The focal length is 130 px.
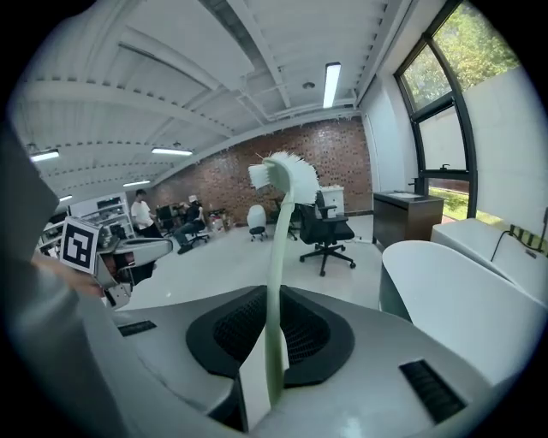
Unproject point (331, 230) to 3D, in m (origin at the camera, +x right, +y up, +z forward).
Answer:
(1.030, -0.223, 2.149)

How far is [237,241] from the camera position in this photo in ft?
17.728

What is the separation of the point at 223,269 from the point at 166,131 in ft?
21.673

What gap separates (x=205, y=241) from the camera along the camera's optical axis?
19.767ft

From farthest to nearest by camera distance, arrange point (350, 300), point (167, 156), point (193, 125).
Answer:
1. point (167, 156)
2. point (193, 125)
3. point (350, 300)

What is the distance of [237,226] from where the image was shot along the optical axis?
7.934 meters

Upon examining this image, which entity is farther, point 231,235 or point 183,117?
point 231,235

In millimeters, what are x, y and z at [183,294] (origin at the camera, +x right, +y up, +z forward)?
(-2101, -1830, 2496)

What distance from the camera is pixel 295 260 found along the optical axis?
331.7 cm

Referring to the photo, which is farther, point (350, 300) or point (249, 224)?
point (249, 224)

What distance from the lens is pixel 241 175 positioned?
7102mm

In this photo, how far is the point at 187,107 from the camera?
3.543m

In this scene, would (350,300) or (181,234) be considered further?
(181,234)

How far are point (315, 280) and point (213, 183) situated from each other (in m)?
7.760

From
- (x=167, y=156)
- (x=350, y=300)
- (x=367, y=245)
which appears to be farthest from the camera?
(x=167, y=156)

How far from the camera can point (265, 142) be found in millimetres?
6291

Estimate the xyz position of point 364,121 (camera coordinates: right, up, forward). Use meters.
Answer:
(4.303, 4.531, 4.541)

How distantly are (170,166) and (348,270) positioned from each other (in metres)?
12.025

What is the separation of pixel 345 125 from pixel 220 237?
838.8 centimetres

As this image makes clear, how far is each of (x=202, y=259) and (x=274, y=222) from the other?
4099 millimetres

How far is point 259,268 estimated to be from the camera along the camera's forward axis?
323.5 centimetres

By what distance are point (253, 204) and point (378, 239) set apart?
6.052 meters

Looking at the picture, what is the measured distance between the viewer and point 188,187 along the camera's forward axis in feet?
27.389
